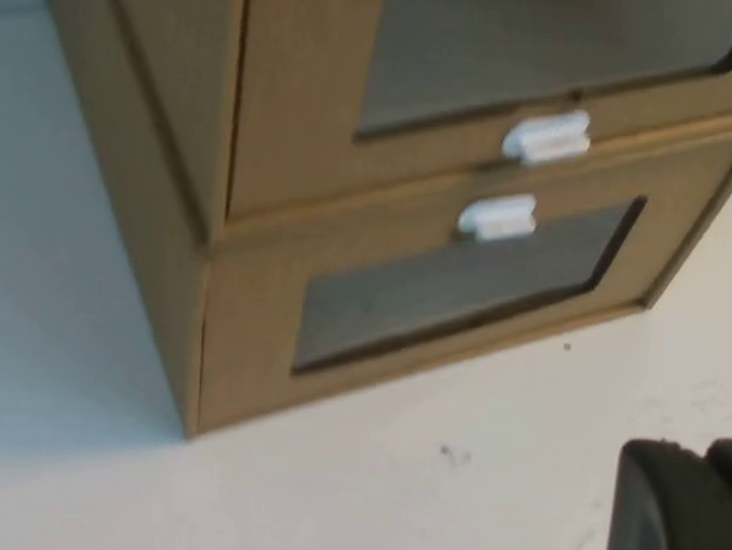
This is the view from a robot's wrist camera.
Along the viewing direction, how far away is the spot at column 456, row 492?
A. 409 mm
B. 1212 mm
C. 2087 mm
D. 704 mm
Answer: A
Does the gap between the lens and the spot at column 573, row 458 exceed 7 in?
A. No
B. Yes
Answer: B
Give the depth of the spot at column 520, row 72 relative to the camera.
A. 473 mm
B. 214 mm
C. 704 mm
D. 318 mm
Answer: D
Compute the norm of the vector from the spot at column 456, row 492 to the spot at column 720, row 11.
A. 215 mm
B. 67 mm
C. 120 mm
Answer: A
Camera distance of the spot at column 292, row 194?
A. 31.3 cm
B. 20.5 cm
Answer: A
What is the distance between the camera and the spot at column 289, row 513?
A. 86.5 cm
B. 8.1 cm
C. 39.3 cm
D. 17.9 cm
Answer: C
